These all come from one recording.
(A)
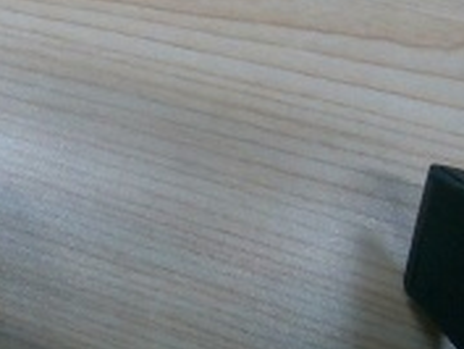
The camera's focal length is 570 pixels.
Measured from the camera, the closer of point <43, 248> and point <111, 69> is point <43, 248>.
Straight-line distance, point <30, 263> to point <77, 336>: 0.016 m.
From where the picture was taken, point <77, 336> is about 0.094 m away.
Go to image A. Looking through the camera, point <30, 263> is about 0.098 m away.
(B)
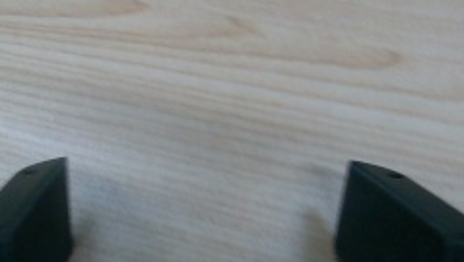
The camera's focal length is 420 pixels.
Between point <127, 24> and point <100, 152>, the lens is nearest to point <100, 152>.
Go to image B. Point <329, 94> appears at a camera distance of 0.135 m.
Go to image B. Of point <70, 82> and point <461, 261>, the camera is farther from point <70, 82>.
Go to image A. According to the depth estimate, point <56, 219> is 0.103 m from the camera.
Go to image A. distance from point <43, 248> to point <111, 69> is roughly 0.042 m
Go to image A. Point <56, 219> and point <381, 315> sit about 0.060 m from each other.
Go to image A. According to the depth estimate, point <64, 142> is 0.110 m from the camera.
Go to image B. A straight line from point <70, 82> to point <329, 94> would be 0.078 m long.
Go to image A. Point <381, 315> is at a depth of 0.106 m.
